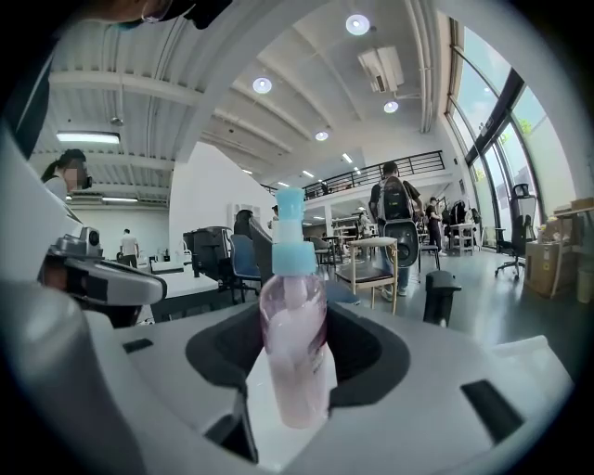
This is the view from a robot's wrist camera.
How far is the spot at pixel (290,318) to the spot at pixel (217,286) in centimeters? Reply in plain English.
I'd say 88 centimetres.
Along the viewing direction, how far away is the spot at pixel (290,318) in centimeters? Reply in plain English.
It's roughly 8 centimetres from the lens.
I'm trying to figure out if the spot at pixel (220,121) or the spot at pixel (217,286) is closer to the camera. Which? Reply in plain English.
I'd say the spot at pixel (217,286).
